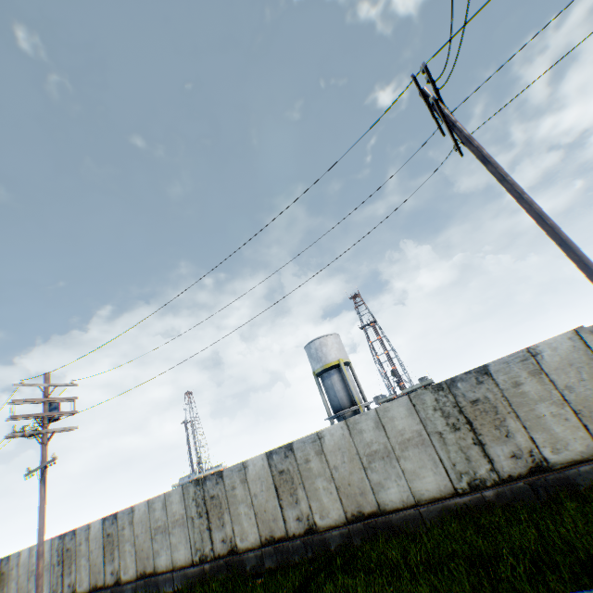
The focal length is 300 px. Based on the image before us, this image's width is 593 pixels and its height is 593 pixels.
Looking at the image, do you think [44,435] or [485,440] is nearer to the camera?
[485,440]

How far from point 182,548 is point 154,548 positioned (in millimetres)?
1858

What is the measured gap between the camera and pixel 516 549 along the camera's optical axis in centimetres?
571

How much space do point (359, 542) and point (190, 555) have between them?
770cm

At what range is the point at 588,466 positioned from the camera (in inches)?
292

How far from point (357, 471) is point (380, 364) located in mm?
73315

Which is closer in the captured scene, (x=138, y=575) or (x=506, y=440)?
(x=506, y=440)

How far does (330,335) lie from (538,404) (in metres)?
23.4

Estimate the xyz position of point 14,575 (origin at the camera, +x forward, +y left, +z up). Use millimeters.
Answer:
(18016, 17143, -16974)

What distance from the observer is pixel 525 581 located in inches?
188

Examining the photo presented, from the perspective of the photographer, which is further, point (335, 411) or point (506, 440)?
point (335, 411)

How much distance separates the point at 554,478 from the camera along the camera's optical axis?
766 cm

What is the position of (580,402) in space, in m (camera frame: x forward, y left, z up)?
(7.79, -7.46, -2.79)

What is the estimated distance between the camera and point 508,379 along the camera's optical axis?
8.66 metres

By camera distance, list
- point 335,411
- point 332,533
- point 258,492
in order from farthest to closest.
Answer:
point 335,411 → point 258,492 → point 332,533

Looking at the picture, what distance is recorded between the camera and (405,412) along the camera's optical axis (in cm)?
976

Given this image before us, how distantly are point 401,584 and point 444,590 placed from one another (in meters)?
0.78

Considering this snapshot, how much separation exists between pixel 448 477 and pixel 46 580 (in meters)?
22.5

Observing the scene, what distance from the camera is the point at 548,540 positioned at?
554 cm

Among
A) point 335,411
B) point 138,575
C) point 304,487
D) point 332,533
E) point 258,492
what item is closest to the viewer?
point 332,533

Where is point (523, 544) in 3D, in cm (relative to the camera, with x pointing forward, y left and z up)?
(613, -468, -512)

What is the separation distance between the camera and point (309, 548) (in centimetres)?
1014

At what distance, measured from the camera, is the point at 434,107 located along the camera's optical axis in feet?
23.3
